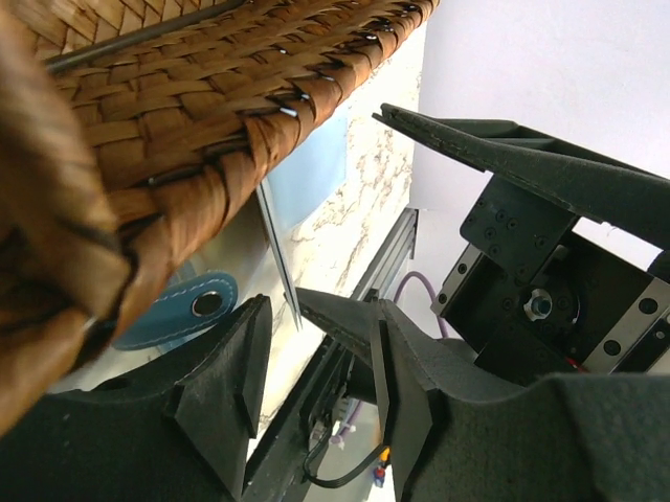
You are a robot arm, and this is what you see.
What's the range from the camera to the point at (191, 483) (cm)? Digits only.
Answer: 7.5
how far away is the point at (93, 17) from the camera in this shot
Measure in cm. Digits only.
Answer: 10.6
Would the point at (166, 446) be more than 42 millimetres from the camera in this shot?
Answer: Yes.
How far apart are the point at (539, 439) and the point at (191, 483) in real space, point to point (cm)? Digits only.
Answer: 6.4
